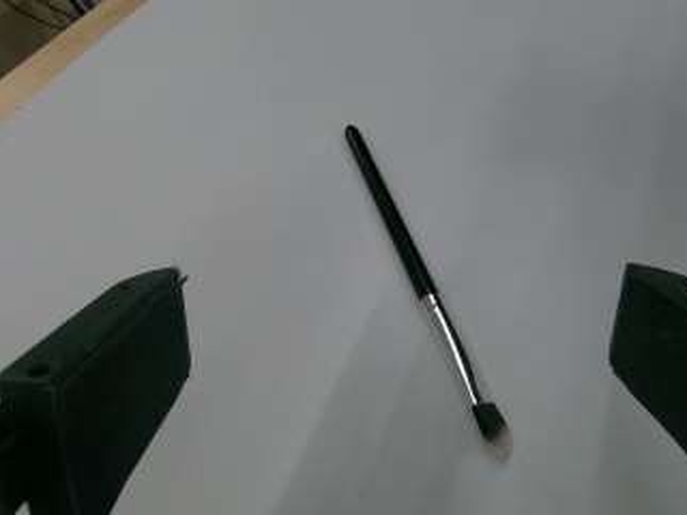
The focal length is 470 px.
Find the distance between pixel (454, 237) and the camera. [meters] Roughly is fine. Use a full sentence. Answer: In camera coordinates, pixel (454, 237) has a depth of 0.18 m.
Find the distance between the brush at (400, 230) and the camera. [meters] Roughly is fine. Use a full sentence. Answer: In camera coordinates, the brush at (400, 230) has a depth of 0.18 m.
Find the distance between pixel (651, 262) and the camera. [meters] Roughly is fine. Use a full sentence. Answer: In camera coordinates, pixel (651, 262) has a depth of 0.16 m.
Find the distance between pixel (200, 425) and the camera. [meters] Roughly is fine. Use a full sentence. Answer: In camera coordinates, pixel (200, 425) has a depth of 0.15 m.
Find the distance between pixel (417, 436) and the camera. [meters] Roughly is fine. Use a full sentence. Answer: In camera coordinates, pixel (417, 436) has a depth of 0.14 m.
Find the distance between pixel (391, 376) and the camera. [meters] Roughly is fine. Use a full sentence. Answer: In camera coordinates, pixel (391, 376) has a depth of 0.15 m.
